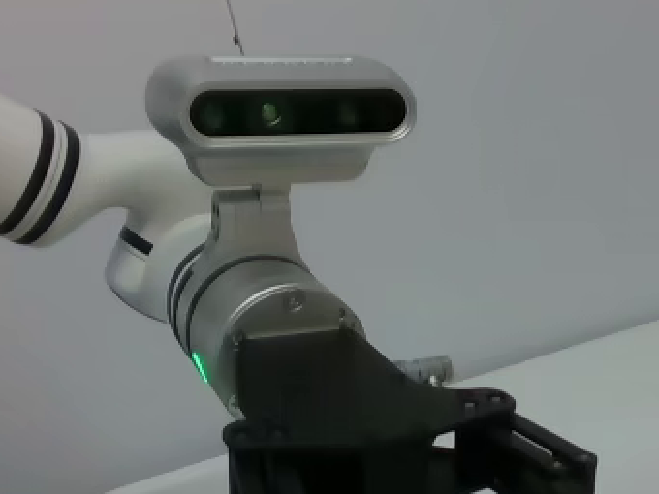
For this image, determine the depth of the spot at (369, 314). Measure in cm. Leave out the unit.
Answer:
88.9
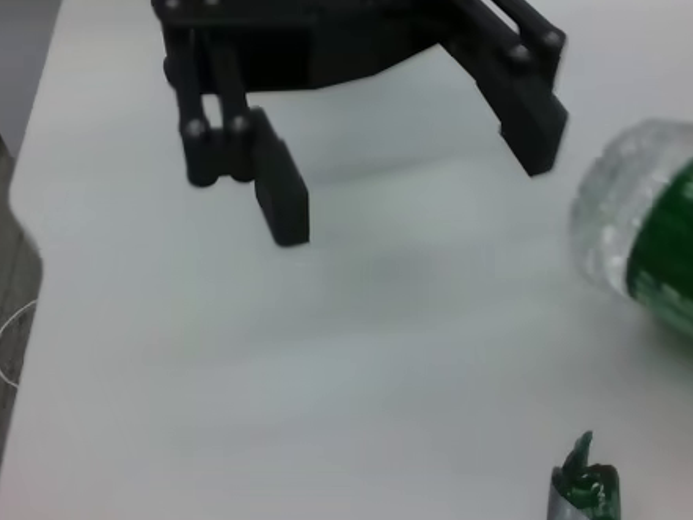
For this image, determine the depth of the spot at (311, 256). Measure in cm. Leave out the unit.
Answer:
37.1
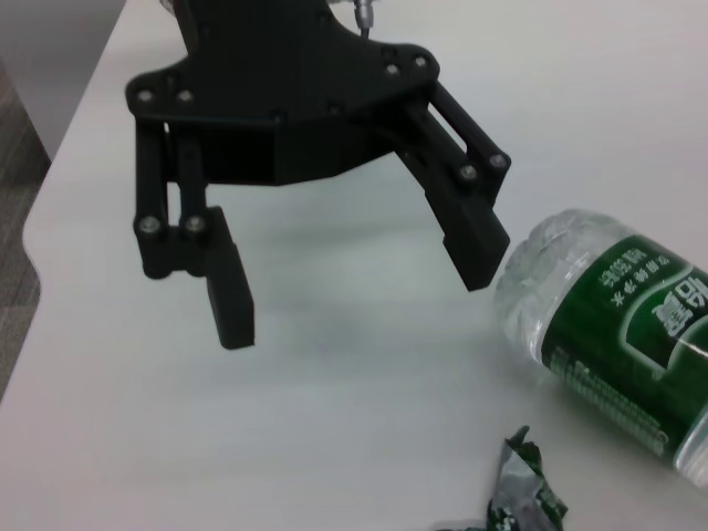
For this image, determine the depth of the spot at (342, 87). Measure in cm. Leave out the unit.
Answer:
18.3
